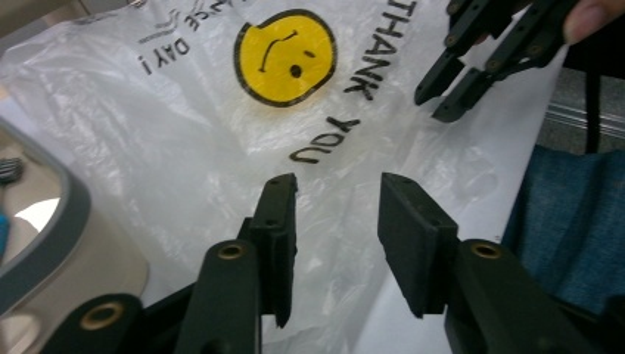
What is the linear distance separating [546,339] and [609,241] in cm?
25.4

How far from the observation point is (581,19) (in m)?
0.17

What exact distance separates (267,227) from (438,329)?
14.4 centimetres

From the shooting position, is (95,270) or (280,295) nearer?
(280,295)

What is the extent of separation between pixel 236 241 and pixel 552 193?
0.29 m

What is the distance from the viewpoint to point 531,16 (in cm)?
19.5

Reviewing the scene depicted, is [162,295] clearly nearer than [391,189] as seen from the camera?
No

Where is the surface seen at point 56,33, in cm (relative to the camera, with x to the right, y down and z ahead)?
(-19.6, -11.0, 24.3)

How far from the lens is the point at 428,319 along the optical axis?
0.18 m

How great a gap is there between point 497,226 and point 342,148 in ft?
0.39

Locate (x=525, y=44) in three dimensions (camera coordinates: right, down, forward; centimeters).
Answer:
(13.4, -8.3, 20.0)

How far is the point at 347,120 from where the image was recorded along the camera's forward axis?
0.27 meters

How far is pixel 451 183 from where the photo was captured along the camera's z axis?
0.733ft

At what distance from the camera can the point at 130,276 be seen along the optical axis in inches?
7.22

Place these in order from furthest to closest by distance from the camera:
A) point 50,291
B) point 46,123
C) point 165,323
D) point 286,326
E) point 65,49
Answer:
point 65,49 → point 46,123 → point 286,326 → point 50,291 → point 165,323

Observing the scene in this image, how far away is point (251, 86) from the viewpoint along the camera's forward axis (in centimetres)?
27.3

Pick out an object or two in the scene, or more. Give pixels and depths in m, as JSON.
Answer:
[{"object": "bin", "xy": [50, 221], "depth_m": 0.135}, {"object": "bag", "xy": [221, 148], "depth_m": 0.249}]

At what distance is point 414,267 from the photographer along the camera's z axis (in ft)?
0.26
